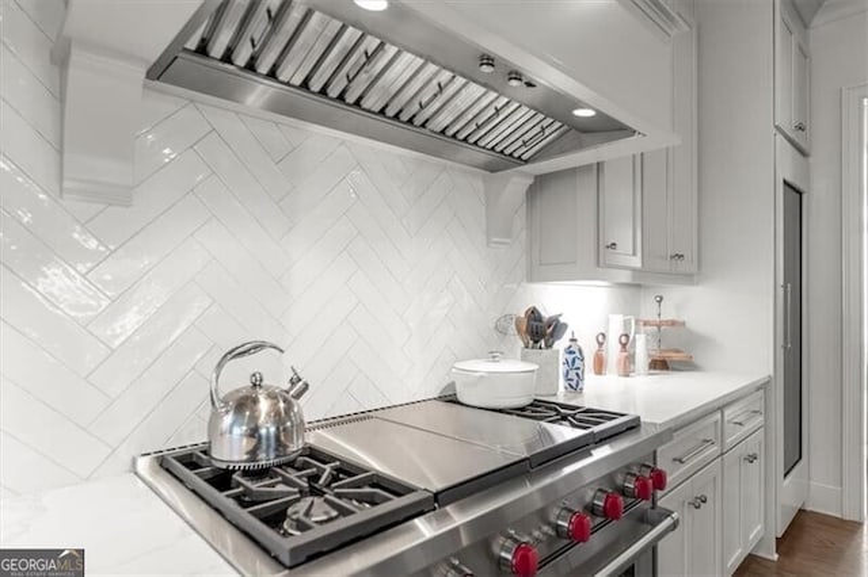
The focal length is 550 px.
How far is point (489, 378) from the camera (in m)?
1.66
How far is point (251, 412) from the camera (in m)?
1.05
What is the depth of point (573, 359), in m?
2.07
